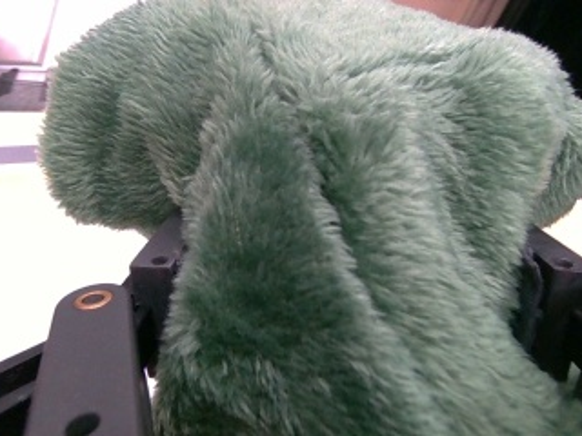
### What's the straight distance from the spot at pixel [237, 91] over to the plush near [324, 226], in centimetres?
roughly 2.9 cm

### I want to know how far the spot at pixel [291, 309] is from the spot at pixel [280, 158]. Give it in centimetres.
It comes to 2.4 cm.

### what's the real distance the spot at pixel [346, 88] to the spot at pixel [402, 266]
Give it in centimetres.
The distance is about 3.1 cm.

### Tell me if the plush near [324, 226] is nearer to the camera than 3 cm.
no

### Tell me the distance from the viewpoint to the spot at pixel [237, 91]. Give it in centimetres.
7.0 cm from the camera.

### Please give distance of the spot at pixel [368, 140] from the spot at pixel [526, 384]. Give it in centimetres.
Best guess: 4.6 cm.

